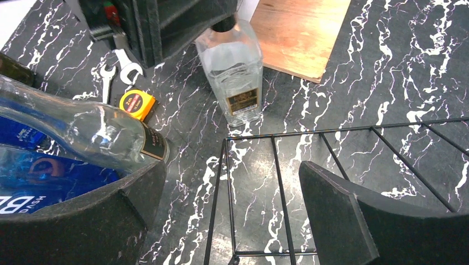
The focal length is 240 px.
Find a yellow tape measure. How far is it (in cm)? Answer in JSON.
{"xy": [137, 101], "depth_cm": 45.2}
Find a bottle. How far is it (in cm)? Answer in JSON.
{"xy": [228, 47], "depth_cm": 24.2}
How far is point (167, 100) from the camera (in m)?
0.468
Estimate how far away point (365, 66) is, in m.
0.441
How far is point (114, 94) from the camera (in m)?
0.485
